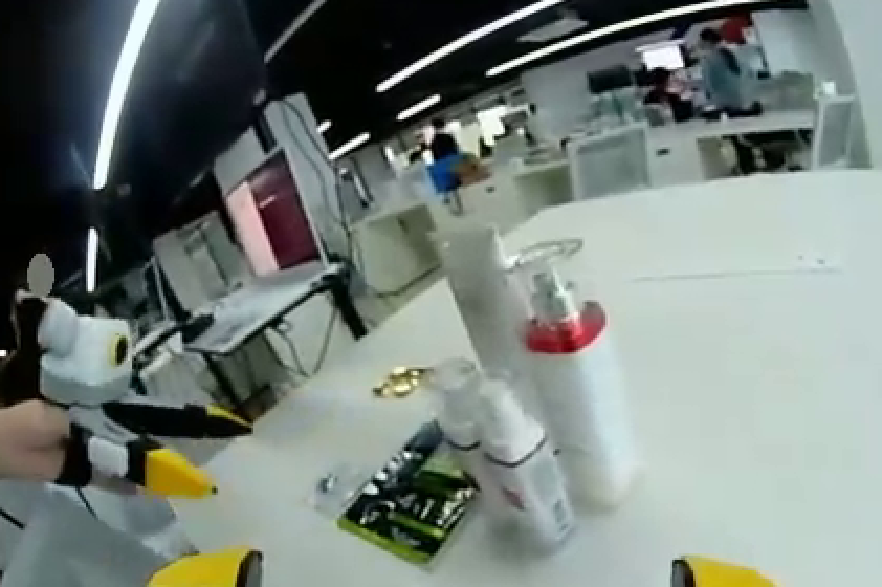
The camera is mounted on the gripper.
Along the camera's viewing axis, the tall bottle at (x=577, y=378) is 0.220 meters out.
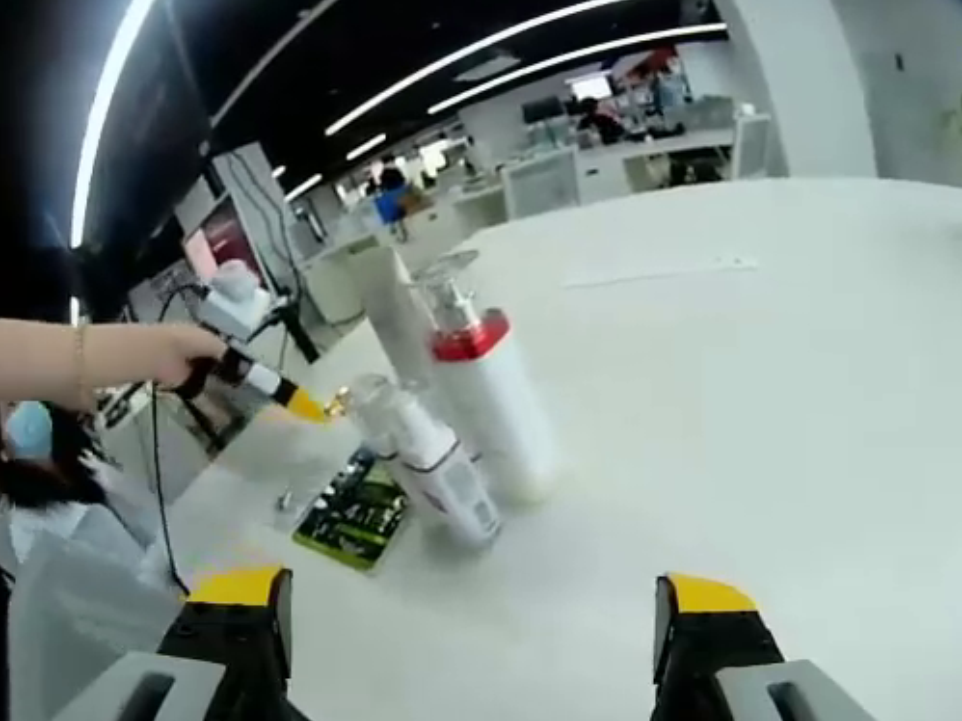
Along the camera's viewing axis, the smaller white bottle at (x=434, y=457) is 0.210 meters out.
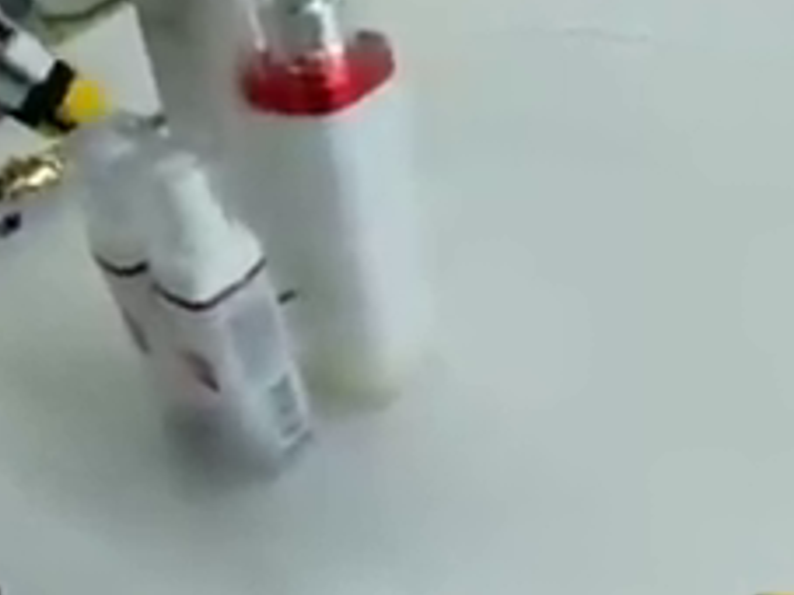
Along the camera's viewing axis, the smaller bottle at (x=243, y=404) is 0.229 meters out.
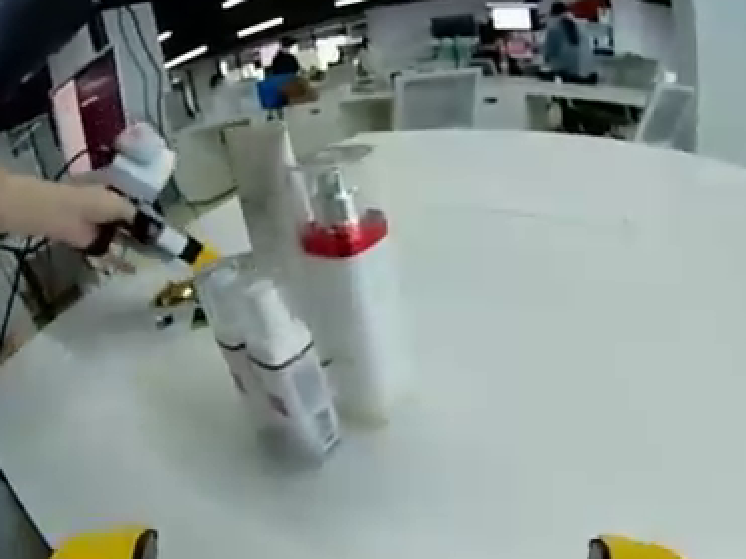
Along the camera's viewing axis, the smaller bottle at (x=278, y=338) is 0.199 meters out.
